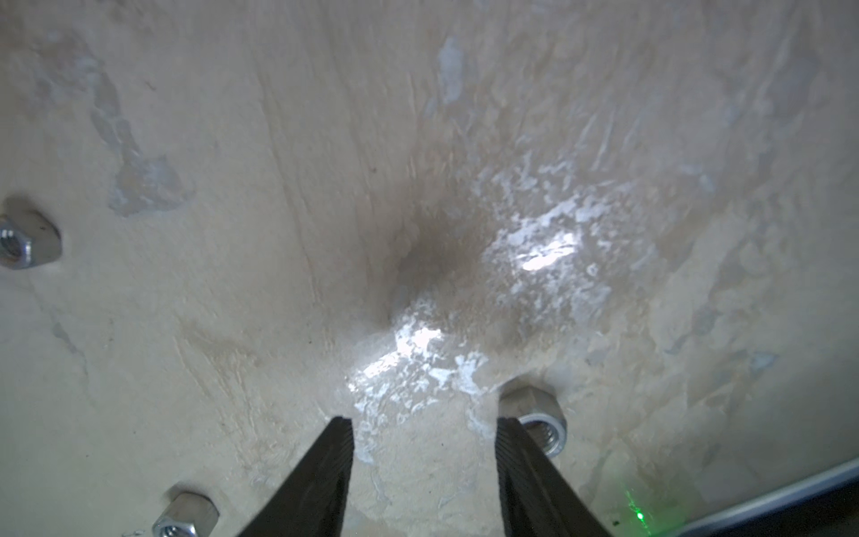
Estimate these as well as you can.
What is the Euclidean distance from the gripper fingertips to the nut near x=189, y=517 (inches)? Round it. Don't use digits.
Six inches.

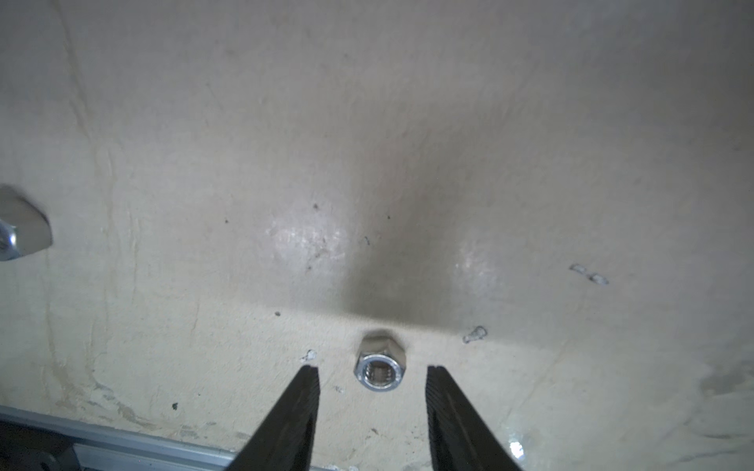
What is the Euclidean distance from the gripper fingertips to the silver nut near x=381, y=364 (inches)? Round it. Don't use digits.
One inch.

